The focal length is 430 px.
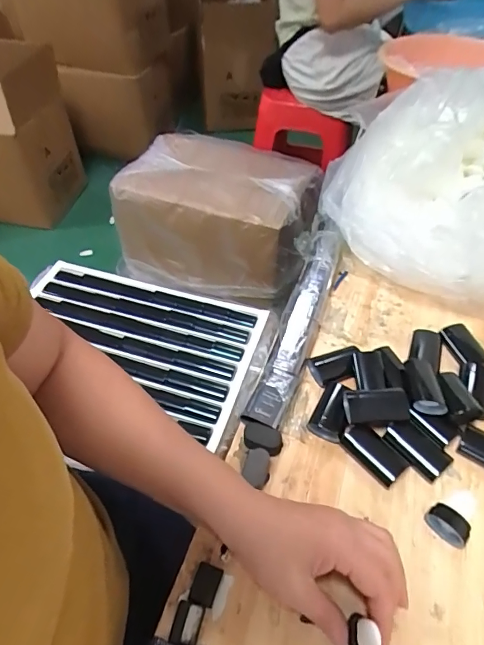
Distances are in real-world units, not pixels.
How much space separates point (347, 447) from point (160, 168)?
46.01 inches

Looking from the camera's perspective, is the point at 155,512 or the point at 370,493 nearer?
the point at 370,493

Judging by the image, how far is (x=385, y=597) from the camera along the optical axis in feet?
0.974

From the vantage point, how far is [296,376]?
44.4cm

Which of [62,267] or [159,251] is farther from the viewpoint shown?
[159,251]

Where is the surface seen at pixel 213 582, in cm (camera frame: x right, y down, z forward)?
(-2.2, 19.8, 32.7)

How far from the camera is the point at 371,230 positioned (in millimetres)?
531

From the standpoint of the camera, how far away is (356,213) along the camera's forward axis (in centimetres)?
57.1

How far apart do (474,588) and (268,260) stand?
3.192 feet

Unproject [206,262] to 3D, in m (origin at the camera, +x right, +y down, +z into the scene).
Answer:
(-0.108, -0.183, 1.307)

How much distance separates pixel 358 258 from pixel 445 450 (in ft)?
0.848

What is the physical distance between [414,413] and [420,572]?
13.6cm

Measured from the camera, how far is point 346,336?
1.676ft

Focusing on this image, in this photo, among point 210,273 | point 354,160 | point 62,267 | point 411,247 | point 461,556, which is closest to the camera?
point 461,556

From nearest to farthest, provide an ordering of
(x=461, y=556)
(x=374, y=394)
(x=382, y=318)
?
1. (x=461, y=556)
2. (x=374, y=394)
3. (x=382, y=318)

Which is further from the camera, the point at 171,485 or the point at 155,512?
the point at 155,512

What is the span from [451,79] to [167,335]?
0.648 metres

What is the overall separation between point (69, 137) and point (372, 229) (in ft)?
5.452

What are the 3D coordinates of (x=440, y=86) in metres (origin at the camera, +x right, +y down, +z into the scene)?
(0.308, -0.366, 0.667)

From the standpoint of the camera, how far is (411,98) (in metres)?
0.676

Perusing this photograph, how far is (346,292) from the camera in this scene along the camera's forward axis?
562mm

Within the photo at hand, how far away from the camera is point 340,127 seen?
143.0 centimetres

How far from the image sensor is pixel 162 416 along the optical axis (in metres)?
0.361
